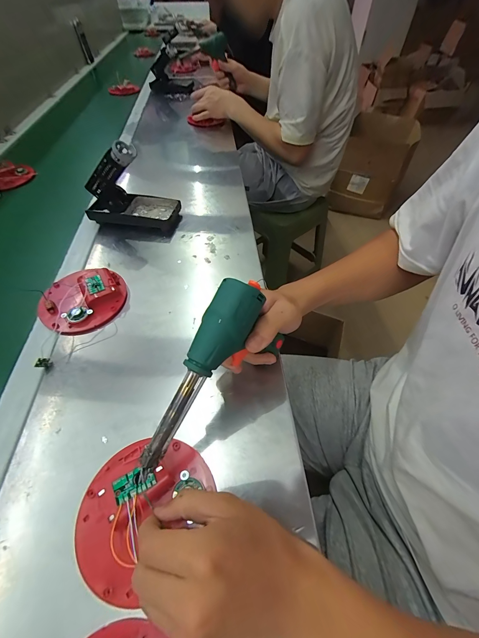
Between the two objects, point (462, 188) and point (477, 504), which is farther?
point (462, 188)

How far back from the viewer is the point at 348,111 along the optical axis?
2.664ft

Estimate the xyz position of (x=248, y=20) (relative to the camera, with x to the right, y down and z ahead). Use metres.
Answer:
(0.027, -0.897, 0.815)

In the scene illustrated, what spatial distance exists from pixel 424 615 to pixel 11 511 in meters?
0.433

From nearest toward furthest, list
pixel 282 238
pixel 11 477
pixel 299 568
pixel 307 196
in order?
1. pixel 299 568
2. pixel 11 477
3. pixel 307 196
4. pixel 282 238

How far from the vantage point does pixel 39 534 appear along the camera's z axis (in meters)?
0.246

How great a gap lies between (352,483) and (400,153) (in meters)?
2.046

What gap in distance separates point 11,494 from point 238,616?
0.787ft

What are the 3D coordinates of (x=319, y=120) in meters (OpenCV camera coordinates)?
(0.231, -0.574, 0.782)

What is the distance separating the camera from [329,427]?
450mm

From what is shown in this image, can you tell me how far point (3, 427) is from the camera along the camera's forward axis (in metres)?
0.302

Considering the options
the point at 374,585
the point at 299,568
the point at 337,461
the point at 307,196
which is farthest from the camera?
the point at 307,196

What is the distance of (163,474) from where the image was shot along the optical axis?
25.4 cm

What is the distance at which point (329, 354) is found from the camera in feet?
3.109

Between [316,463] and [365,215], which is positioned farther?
[365,215]

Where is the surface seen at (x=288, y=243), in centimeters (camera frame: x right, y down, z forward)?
(20.3, -31.4, 113.0)

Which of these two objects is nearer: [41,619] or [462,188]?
[41,619]

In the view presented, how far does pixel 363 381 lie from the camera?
47.0 centimetres

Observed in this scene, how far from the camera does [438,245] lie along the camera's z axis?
326 mm

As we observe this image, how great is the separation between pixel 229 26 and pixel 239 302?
105.2 cm

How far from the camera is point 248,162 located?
97.4 centimetres

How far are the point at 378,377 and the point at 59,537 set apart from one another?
45.1 cm

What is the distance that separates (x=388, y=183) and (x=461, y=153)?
1.824 metres
